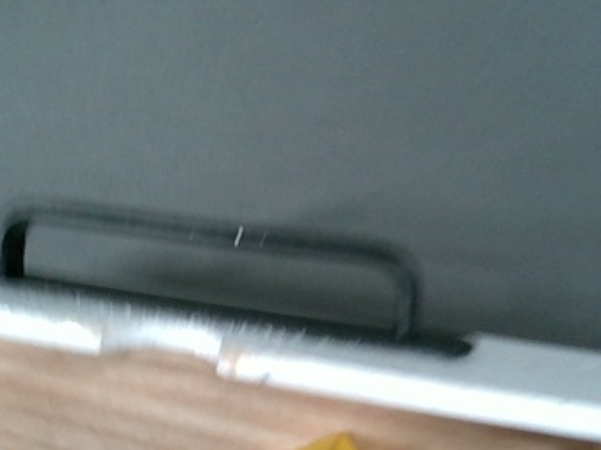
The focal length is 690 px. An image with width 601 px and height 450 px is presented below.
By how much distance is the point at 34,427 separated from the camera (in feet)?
0.978

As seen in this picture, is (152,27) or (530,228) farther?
(152,27)

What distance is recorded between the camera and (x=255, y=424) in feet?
0.915

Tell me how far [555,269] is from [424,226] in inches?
2.82

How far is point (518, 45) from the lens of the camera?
1.159 feet

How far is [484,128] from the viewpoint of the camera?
36.1cm

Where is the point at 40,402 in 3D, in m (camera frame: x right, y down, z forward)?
(-0.115, 0.079, 0.297)

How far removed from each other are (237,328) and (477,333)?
0.182 metres

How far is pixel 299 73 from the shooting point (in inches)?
14.83

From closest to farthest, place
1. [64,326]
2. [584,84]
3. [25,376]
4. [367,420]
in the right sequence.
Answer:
[64,326], [367,420], [25,376], [584,84]

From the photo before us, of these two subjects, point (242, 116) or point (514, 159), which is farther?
point (242, 116)

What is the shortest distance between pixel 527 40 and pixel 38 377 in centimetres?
28.4

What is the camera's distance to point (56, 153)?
1.345 ft

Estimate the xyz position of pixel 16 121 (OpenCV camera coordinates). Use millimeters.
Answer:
(-169, -61, 413)

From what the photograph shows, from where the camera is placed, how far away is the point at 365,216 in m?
0.377

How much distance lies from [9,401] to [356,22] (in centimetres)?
25.3

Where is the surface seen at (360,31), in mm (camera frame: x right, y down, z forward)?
(31, -101, 368)

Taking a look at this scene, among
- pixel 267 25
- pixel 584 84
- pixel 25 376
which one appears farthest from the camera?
pixel 267 25

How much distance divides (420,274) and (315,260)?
0.058 meters

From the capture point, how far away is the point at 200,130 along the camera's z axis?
0.391 m

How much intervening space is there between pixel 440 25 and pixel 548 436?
21.0 cm

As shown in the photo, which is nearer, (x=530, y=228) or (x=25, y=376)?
(x=25, y=376)

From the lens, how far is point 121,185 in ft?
1.323
